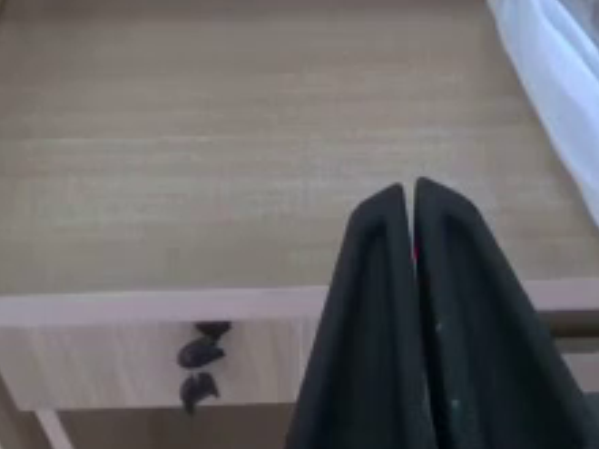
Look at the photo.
### Please report the distance between the lens and pixel (262,322). [cm]
About 50.2 cm

### the depth at pixel (540,175)? [cm]
About 51.9 cm

### Work out how far pixel (594,53) is from pixel (126,50). [cm]
About 29.7 cm

